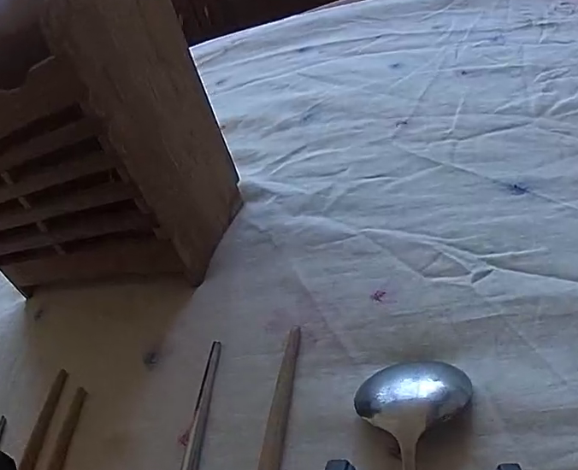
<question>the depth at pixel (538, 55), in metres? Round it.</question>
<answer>0.30 m</answer>
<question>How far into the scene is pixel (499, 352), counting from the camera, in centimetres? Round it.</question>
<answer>15 cm</answer>
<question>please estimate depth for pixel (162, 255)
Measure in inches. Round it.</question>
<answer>9 in</answer>
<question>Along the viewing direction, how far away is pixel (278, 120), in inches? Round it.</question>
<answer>13 in</answer>
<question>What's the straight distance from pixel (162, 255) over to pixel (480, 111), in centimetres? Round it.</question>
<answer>17 cm</answer>
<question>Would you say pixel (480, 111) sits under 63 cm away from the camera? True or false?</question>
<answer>True</answer>
